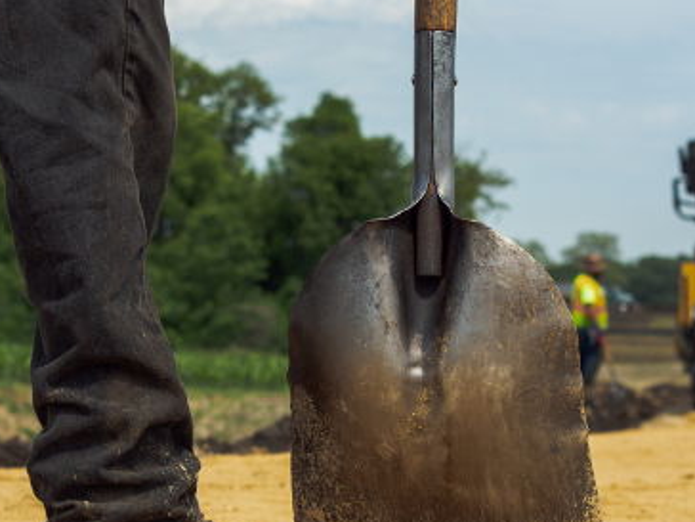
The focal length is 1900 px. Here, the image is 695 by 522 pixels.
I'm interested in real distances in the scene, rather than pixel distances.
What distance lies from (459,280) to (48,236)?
32.8 inches

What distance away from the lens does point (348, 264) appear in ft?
12.7

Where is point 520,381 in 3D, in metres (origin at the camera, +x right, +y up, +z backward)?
(0.34, -0.23, -3.71)

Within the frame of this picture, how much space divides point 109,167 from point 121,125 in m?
0.10

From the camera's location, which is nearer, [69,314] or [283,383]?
[69,314]

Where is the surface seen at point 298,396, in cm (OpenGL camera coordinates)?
(-10, -27, -382)

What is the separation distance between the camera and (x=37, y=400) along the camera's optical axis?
11.7ft

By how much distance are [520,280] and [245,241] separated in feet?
139

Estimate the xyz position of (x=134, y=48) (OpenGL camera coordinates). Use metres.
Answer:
(-0.41, 0.41, -3.66)

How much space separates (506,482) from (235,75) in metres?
56.8

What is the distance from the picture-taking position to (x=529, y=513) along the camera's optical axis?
12.2 feet

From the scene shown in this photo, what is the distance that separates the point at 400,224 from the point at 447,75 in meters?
0.39

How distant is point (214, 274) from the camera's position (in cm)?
4494

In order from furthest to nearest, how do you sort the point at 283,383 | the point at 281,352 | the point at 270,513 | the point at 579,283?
the point at 281,352 → the point at 283,383 → the point at 579,283 → the point at 270,513

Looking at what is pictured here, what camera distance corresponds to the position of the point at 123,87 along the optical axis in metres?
3.64

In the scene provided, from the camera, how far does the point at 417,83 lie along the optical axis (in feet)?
13.4

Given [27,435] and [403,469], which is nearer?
[403,469]

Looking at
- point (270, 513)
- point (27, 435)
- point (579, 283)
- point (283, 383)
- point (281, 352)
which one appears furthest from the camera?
point (281, 352)

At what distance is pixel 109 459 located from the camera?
3500mm

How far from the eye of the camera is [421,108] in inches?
160

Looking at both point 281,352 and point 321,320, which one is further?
point 281,352

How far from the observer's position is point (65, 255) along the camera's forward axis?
3.50 meters

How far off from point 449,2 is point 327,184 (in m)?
46.1
